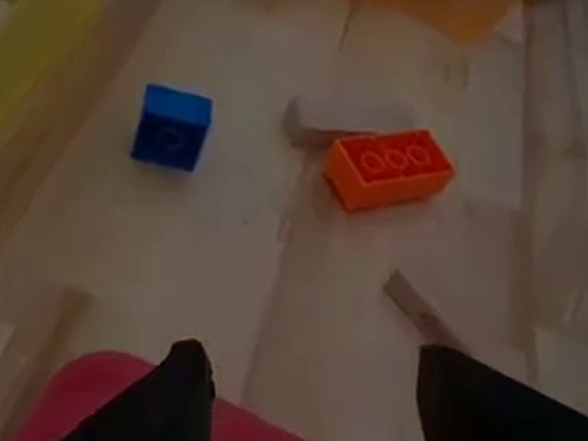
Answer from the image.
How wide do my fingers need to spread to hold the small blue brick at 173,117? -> 3.0 cm
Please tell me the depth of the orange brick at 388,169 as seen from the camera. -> 35.0 cm
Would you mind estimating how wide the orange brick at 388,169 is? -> 3.8 cm
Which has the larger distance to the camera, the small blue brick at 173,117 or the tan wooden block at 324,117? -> the tan wooden block
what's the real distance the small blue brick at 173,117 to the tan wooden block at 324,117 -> 9.9 cm
